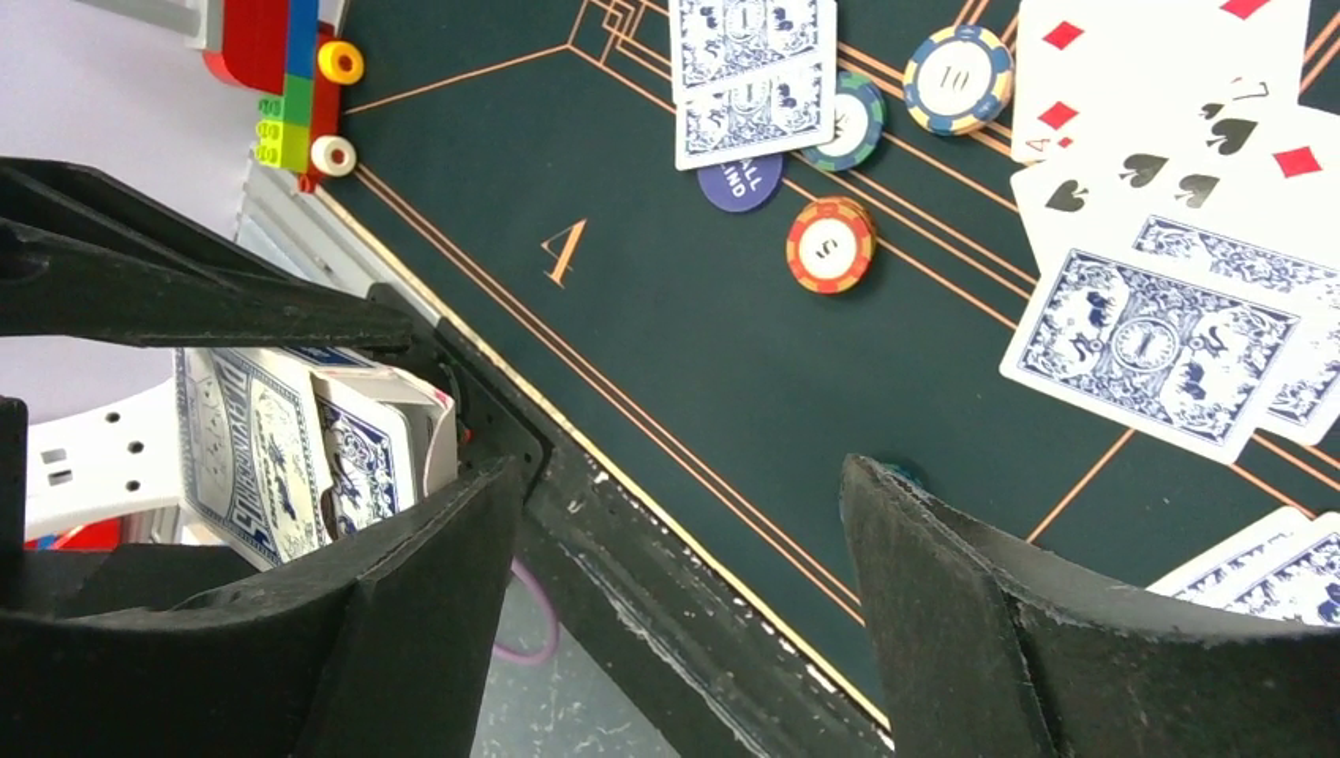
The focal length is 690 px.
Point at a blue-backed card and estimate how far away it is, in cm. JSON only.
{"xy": [1146, 346], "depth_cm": 26.2}
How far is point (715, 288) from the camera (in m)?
0.360
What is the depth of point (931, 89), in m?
0.276
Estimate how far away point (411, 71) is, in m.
0.464
